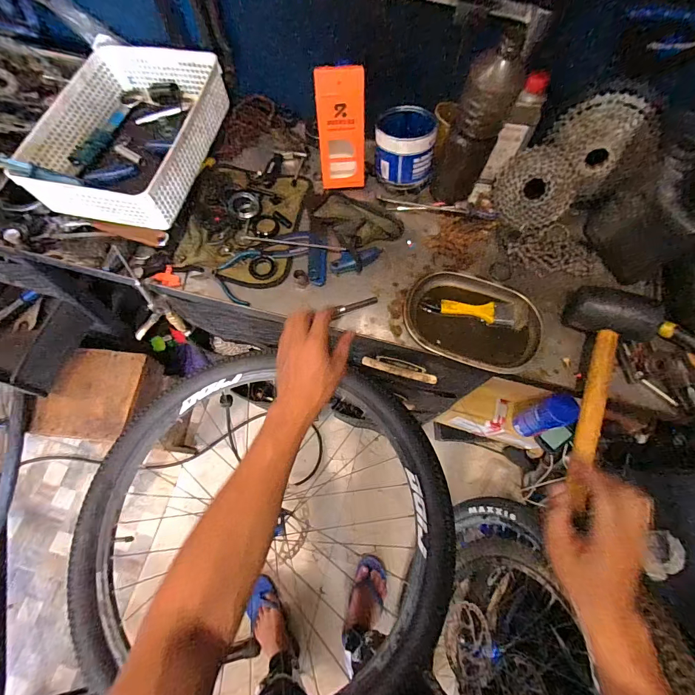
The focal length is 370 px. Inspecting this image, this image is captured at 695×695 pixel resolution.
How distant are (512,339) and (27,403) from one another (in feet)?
3.810

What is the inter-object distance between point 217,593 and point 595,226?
2.483 feet

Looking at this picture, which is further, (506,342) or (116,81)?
(116,81)

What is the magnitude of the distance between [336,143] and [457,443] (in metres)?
1.077

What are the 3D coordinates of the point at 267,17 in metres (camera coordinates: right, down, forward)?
(-0.131, -0.539, 0.598)

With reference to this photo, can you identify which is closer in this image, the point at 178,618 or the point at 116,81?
the point at 178,618

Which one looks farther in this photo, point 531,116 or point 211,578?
point 531,116

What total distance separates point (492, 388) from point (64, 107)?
1062mm

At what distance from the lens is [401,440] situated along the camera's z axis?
2.339ft

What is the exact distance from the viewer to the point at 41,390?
37.40 inches

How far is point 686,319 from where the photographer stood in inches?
22.72

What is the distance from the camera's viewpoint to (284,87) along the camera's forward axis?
679mm

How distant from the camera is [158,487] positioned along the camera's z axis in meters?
1.303

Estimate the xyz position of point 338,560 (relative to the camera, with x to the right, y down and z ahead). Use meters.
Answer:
(-0.030, 0.714, 1.225)

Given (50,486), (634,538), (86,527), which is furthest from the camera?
(50,486)

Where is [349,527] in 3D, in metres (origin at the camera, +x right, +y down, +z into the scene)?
(0.007, 0.612, 1.247)

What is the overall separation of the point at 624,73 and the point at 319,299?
55.1 centimetres

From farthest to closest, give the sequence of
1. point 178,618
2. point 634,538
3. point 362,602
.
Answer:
point 362,602, point 634,538, point 178,618

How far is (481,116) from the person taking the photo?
1.673ft

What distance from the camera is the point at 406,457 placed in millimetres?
701

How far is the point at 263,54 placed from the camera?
641 millimetres

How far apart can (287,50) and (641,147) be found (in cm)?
60.0

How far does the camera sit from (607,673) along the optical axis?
341mm
